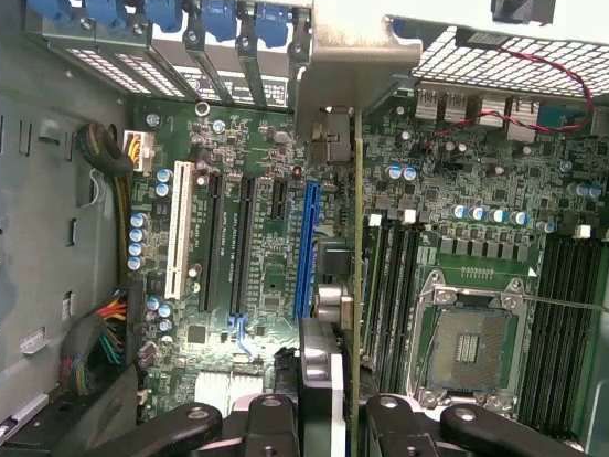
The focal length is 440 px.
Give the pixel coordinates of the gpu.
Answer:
(356, 241)

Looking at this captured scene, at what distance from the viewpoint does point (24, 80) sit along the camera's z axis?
0.167 m

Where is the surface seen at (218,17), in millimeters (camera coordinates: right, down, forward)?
(-30, -75, 153)

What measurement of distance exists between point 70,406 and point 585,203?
0.327 metres

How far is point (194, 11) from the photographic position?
0.162m

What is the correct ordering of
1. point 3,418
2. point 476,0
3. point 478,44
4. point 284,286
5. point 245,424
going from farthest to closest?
point 284,286 > point 3,418 > point 478,44 > point 476,0 > point 245,424

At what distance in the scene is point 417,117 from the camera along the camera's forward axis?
26.6 centimetres

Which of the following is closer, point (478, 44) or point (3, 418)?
point (478, 44)

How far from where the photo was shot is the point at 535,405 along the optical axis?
0.296m

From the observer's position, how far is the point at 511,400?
0.296 m

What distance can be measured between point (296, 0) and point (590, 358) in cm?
30.6

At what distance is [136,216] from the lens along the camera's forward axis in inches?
10.59

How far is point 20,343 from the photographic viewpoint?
18.2cm

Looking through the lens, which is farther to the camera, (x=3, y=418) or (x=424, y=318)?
(x=424, y=318)

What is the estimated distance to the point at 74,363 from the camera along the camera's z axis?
0.214m

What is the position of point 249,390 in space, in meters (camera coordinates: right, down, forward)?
(-0.036, 0.107, 0.284)

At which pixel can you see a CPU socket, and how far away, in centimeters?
(467,346), 29.2 centimeters

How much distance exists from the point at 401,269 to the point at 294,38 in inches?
6.68

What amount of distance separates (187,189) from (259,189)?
0.045m

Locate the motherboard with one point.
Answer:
(267, 218)
